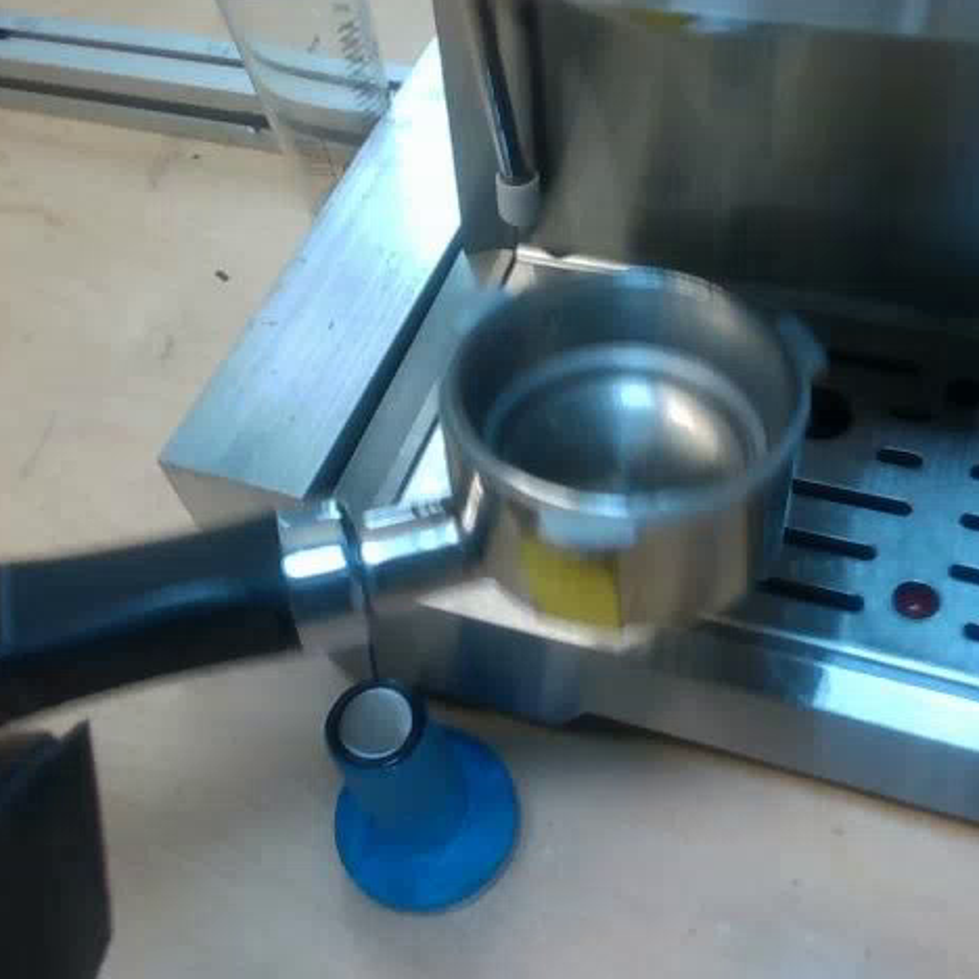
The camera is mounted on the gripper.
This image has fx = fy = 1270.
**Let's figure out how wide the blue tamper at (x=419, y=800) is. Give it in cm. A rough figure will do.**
~5 cm.

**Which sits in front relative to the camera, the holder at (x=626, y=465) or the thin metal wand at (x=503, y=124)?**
The holder.

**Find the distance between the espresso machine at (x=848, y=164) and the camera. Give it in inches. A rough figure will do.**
~13 in.

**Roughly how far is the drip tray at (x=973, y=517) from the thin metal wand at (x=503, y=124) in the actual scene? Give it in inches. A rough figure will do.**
~7 in.

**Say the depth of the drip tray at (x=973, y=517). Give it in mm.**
~331 mm.

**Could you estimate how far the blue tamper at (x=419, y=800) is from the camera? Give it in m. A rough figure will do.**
~0.31 m.

